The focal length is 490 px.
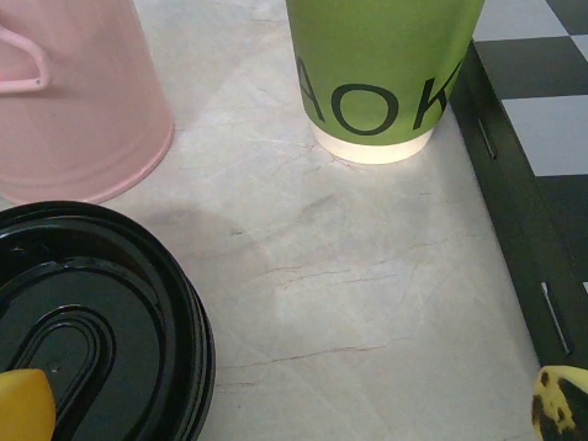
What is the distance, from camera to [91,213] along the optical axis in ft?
0.461

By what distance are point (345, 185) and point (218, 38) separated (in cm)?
14.4

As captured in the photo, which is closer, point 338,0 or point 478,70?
point 338,0

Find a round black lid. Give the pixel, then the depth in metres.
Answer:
[43, 345], 0.143 metres

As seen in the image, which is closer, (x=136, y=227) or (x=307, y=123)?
(x=136, y=227)

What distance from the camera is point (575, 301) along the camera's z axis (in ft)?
0.446

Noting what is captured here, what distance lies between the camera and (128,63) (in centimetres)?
19.1

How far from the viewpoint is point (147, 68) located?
206mm

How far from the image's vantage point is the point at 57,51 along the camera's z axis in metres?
0.160

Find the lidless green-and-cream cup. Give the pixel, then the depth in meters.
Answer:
[395,31], 0.161 meters

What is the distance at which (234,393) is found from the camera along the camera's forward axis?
0.160 metres

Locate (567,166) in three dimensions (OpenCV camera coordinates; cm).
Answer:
(9.0, -1.8, 16.0)

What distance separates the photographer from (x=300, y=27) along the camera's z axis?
0.594 feet

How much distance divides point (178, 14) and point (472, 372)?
0.280 metres

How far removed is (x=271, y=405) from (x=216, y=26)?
0.786ft

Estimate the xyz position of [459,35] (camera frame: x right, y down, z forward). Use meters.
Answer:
(0.059, -0.066, 0.172)

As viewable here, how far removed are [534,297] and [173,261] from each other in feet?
0.384

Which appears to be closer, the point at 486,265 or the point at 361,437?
the point at 361,437

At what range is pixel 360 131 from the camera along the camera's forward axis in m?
0.204
